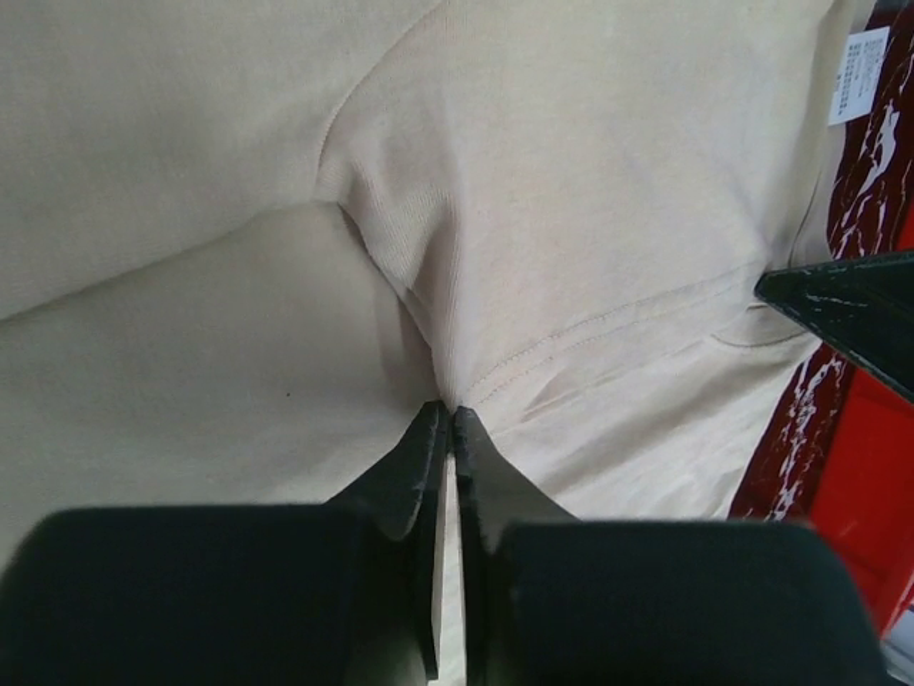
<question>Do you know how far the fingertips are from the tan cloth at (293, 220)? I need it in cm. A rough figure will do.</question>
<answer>7 centimeters</answer>
